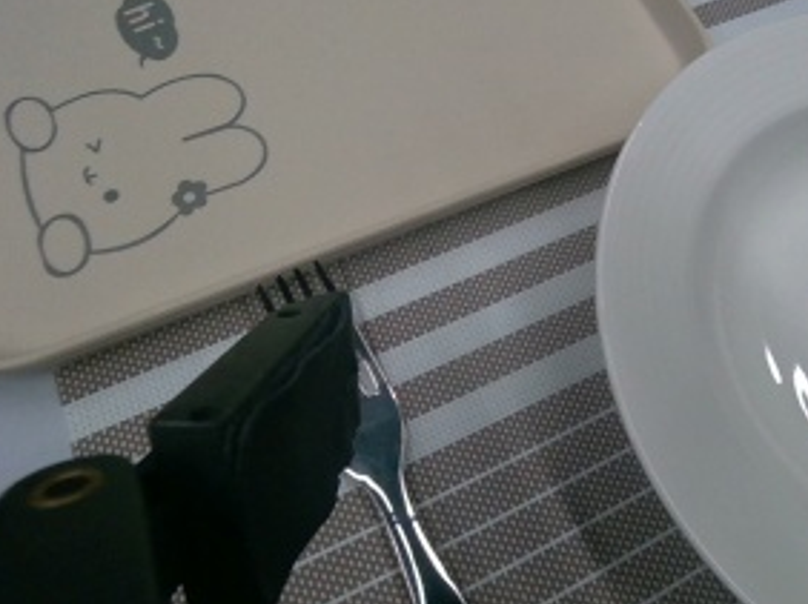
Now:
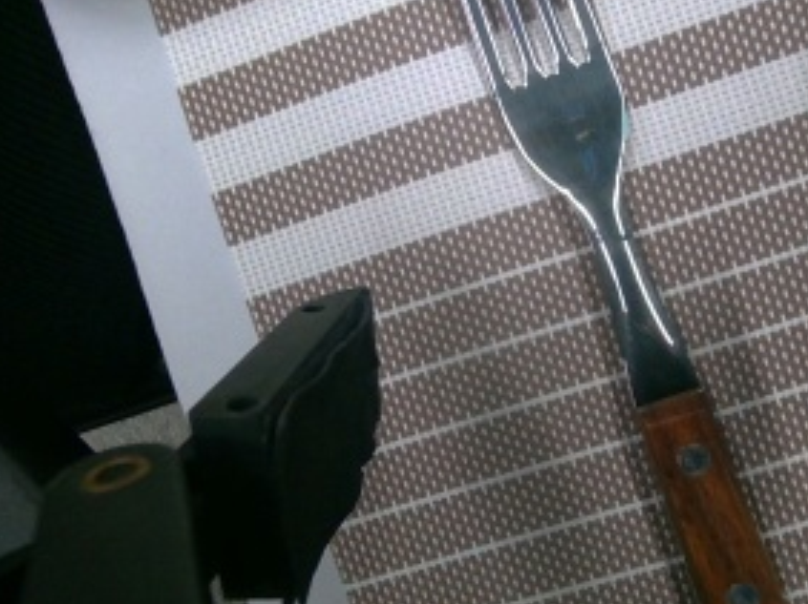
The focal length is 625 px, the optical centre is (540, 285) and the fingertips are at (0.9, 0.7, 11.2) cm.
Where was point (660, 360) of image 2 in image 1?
[443, 595]
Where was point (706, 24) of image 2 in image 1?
[440, 368]
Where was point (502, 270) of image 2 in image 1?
[324, 547]
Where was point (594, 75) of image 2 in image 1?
[381, 403]
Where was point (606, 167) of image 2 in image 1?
[392, 463]
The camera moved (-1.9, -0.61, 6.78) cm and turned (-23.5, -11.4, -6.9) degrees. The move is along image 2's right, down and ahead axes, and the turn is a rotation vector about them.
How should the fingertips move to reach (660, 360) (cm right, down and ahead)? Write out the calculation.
In image 1: (443, 595)
Lens distortion: small
Corrected for the turn = (443, 595) rotated by (23.5, 11.4, 6.9) degrees = (555, 309)
Disparity in x = 555 - 660 = -105 px
Pixels from centre = 555 - 540 = 15 px
Depth = (focal length * move right - pixels from centre * move ahead) / disparity = (625 * (-1.9) - 15 * 6.78) / (-105) = (-1187.5 - 101.7) / (-105) = -1289.2 / (-105) = 12.3 cm
Right of the camera = (x - centre x) * depth / focal length = (660 - 540) * 12.3 / 625 = 2.4 cm
Down from the camera = (y - centre y) * depth / focal length = (360 - 285) * 12.3 / 625 = 1.5 cm
From the fingertips = (right, down, depth) - fingertips = (2.4, 1.5, 12.3) - (0.9, 0.7, 11.2) = (1.5, 0.8, 1.1) cm
Between the fingers? maybe
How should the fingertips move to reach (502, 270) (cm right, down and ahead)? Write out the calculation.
In image 1: (324, 547)
Lens distortion: small
Corrected for the turn = (324, 547) rotated by (23.5, 11.4, 6.9) degrees = (455, 254)
Disparity in x = 455 - 502 = -47 px
Pixels from centre = 455 - 540 = -85 px
Depth = (focal length * move right - pixels from centre * move ahead) / disparity = (625 * (-1.9) - (-85) * 6.78) / (-47) = (-1187.5 - (-576.3)) / (-47) = -611.2 / (-47) = 13.0 cm
Right of the camera = (x - centre x) * depth / focal length = (502 - 540) * 13.0 / 625 = -0.8 cm
Down from the camera = (y - centre y) * depth / focal length = (270 - 285) * 13.0 / 625 = -0.3 cm
From the fingertips = (right, down, depth) - fingertips = (-0.8, -0.3, 13.0) - (0.9, 0.7, 11.2) = (-1.7, -1.0, 1.8) cm
Between the fingers? no
